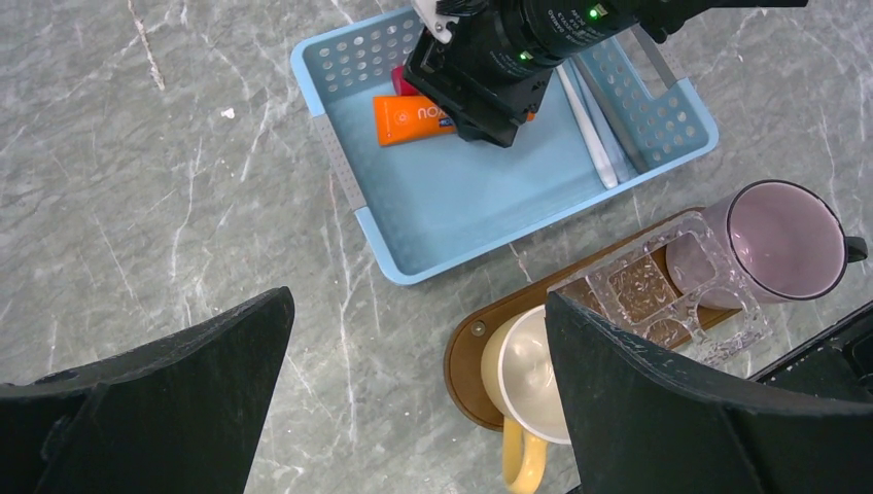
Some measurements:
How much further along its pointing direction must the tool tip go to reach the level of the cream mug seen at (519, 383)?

2.3 inches

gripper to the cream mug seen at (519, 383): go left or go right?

right

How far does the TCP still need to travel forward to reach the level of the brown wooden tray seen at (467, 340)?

3.5 inches

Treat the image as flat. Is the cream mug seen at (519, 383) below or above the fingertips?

below

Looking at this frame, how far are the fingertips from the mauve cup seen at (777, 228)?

13.8 inches

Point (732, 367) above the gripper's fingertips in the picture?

no

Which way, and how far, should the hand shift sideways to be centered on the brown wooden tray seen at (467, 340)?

1.2 inches right

